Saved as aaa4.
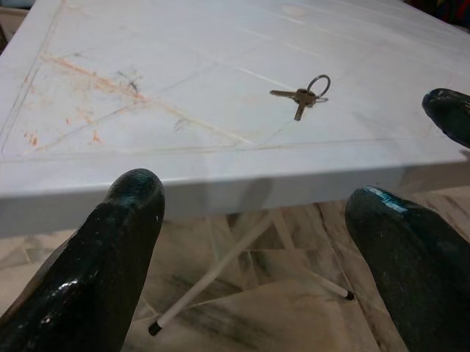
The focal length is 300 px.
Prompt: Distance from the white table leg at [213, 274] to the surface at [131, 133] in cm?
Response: 64.3

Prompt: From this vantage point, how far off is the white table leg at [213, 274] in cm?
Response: 79.9

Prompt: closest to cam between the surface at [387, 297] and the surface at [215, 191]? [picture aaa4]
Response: surface at [387, 297]

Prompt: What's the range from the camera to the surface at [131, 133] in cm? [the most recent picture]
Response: 23.0

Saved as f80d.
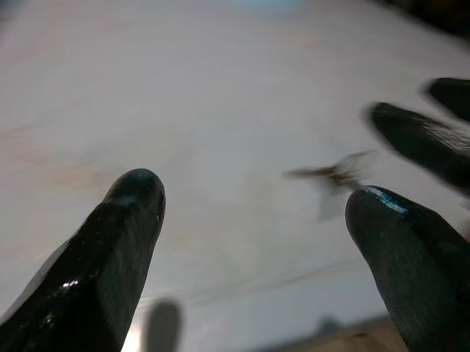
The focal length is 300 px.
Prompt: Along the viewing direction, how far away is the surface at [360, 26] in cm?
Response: 86.2

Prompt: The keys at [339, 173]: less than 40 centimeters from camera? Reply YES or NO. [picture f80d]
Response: YES

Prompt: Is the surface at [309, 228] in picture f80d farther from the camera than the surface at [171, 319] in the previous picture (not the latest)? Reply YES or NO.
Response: NO

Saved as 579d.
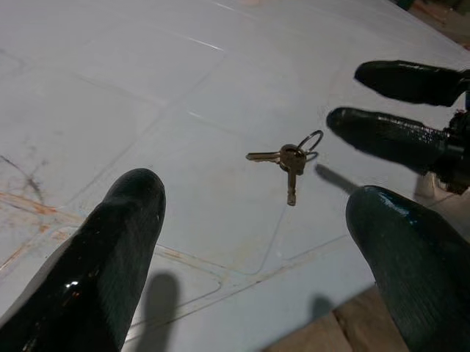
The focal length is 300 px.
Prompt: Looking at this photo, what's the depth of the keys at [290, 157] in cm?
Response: 22.3

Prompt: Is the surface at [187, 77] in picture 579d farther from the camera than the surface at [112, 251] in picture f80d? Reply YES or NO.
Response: YES

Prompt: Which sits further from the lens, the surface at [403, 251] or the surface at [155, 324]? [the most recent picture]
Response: surface at [155, 324]

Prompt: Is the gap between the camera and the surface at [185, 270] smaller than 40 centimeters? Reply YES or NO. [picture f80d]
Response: YES

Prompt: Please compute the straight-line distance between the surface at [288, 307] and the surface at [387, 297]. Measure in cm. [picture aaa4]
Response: 88.1

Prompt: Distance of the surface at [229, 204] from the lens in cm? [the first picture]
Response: 21.9

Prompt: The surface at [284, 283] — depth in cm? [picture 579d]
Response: 16.2

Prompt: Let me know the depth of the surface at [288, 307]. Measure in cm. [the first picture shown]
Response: 87.7

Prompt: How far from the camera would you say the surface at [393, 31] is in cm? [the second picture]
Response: 87.0

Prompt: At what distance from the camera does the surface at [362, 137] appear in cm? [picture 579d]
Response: 16.8

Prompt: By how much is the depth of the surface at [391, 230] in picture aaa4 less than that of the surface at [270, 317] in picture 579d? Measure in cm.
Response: 7.2

